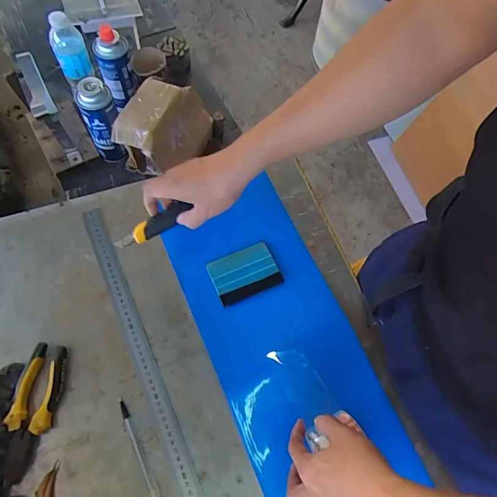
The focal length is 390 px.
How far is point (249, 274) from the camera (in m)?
0.58
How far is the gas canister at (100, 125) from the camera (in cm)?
77.3
